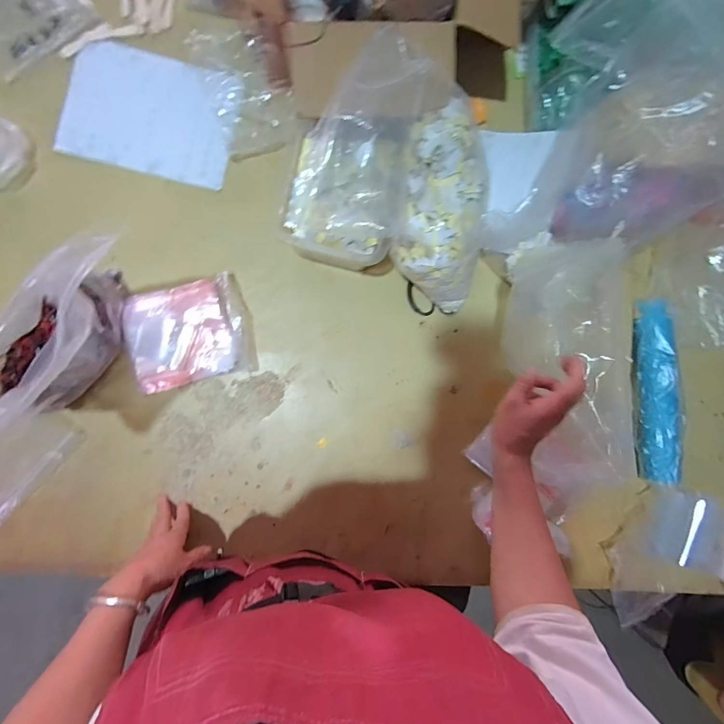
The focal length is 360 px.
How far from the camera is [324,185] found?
1.757 feet

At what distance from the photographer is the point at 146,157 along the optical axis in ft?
2.02

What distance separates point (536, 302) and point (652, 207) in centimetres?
22.5

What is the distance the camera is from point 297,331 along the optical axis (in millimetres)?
635

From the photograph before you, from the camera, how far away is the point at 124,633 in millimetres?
392

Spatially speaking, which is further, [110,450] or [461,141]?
[110,450]

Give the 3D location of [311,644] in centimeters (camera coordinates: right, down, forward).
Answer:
(-3.3, 18.7, 24.1)

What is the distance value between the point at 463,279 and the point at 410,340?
0.14 m

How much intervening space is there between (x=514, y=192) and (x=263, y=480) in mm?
655

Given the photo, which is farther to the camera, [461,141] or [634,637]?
[634,637]

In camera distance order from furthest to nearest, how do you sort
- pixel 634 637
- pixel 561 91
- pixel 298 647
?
pixel 634 637 → pixel 561 91 → pixel 298 647

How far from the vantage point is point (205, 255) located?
66.1cm

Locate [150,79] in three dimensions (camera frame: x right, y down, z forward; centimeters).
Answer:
(-35.8, -47.7, 61.7)

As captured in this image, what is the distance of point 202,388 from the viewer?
0.61 metres

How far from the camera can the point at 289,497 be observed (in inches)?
24.62

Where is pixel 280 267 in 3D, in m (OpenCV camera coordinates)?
(-0.141, -0.163, 0.632)

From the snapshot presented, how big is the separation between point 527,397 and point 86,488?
2.265 feet

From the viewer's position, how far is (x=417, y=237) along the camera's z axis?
52.3cm

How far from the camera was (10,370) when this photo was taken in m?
0.33

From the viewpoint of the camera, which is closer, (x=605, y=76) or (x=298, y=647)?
(x=298, y=647)

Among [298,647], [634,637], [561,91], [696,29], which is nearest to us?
[298,647]

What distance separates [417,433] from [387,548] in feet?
0.68

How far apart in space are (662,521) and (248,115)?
1051 millimetres
